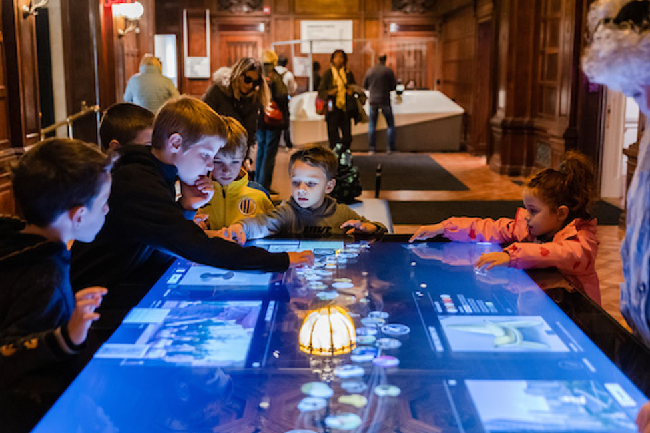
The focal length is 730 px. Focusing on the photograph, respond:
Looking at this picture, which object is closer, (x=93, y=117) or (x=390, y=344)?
(x=390, y=344)

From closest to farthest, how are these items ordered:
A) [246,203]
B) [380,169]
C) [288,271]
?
1. [288,271]
2. [246,203]
3. [380,169]

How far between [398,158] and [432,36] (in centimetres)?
459

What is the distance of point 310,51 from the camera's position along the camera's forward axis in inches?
532

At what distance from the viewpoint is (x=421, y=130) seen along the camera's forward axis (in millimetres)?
13143

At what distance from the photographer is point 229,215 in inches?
122

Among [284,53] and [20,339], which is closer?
[20,339]

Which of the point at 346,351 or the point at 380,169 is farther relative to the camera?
the point at 380,169

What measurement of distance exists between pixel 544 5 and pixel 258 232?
778cm

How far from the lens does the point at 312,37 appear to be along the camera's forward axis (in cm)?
1567

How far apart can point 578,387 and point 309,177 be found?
163 cm

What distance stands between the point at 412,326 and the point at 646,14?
78 centimetres

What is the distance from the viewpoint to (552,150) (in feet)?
28.2

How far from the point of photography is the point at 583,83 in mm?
7872

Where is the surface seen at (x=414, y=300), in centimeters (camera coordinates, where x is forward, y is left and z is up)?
(182, -22, -21)

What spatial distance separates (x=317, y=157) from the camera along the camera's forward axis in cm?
278

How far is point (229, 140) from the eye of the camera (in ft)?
9.40

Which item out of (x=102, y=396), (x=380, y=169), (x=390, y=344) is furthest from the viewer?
(x=380, y=169)

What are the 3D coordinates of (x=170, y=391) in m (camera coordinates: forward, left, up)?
(1.28, 0.27, -0.31)

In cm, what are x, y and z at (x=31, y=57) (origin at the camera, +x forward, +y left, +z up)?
(587, 236, 128)

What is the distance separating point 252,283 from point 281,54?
13.9 metres

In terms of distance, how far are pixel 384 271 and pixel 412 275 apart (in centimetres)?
9

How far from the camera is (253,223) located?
105 inches
